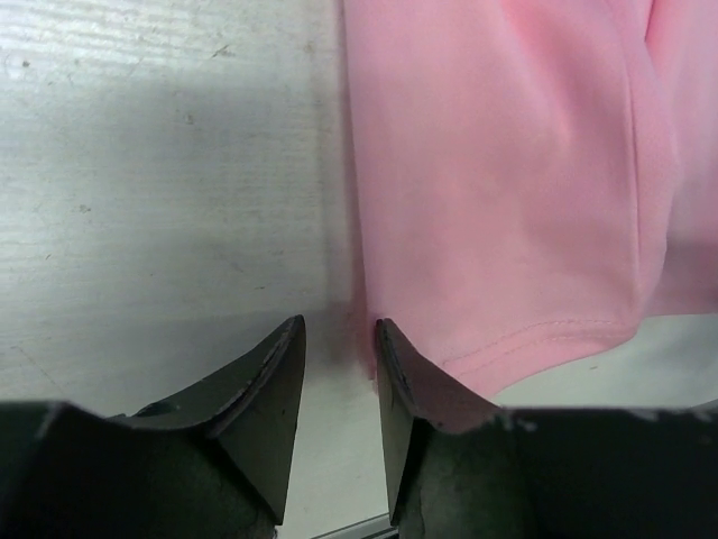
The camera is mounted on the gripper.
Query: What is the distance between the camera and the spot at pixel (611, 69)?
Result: Around 6.5 in
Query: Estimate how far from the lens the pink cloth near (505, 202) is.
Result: Around 6.8 in
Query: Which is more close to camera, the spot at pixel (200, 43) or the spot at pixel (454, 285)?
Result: The spot at pixel (200, 43)
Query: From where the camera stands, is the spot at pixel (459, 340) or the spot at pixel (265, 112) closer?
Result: The spot at pixel (265, 112)
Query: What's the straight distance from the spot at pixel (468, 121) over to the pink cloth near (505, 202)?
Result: Around 1.4 in
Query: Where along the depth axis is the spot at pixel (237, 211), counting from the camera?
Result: Around 5.2 in
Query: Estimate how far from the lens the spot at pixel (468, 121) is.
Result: Around 6.1 in
